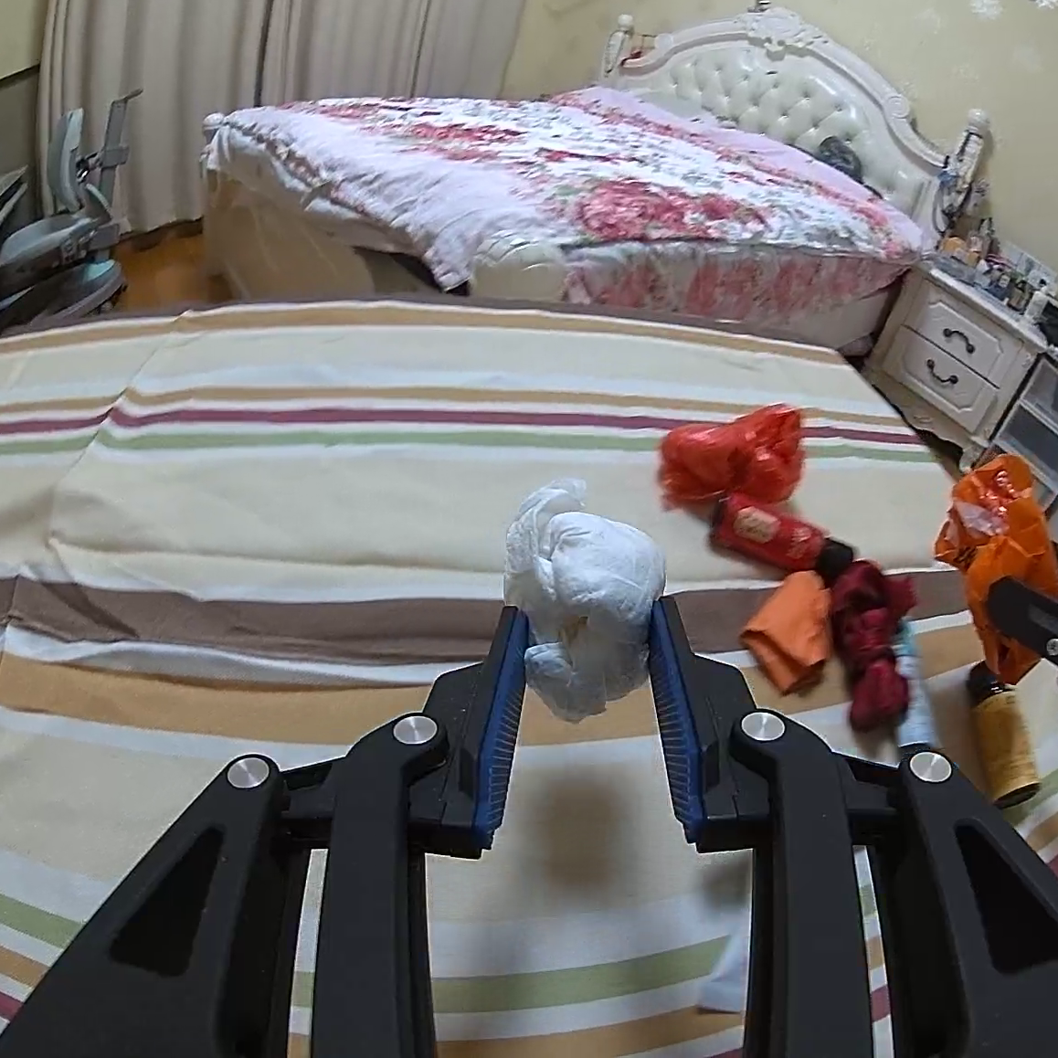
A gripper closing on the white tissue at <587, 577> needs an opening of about 31 millimeters.
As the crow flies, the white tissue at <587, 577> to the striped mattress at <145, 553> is 200 millimeters.
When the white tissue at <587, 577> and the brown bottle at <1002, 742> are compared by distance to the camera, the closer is the white tissue.
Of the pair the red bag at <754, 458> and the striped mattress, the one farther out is the red bag.
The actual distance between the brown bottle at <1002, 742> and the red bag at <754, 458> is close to 184 millimeters.
